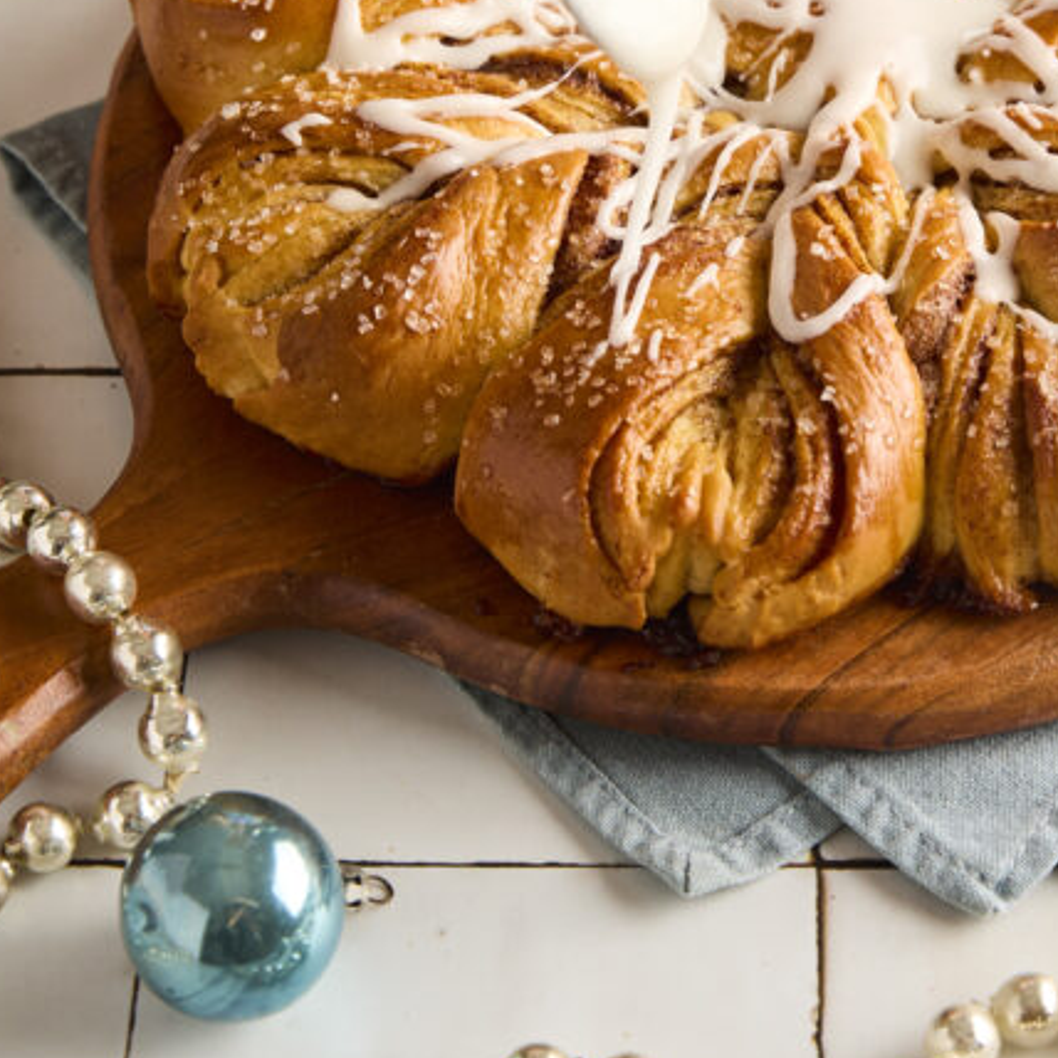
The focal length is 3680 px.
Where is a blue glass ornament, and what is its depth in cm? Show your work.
Location: (231, 908)
Endpoints: (186, 1014), (275, 799)
Apparent span = sqrt((275 - 186)^2 + (1014 - 799)^2) = 233 px
True span ≈ 4.2 cm
Depth = focal length * true span / apparent span = 3680 * 4.2 / 233 = 66.3 cm
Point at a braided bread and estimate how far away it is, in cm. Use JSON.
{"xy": [854, 152], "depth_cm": 73.1}
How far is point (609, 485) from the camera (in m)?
0.677
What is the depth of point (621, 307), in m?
0.695
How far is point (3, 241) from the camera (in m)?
0.808
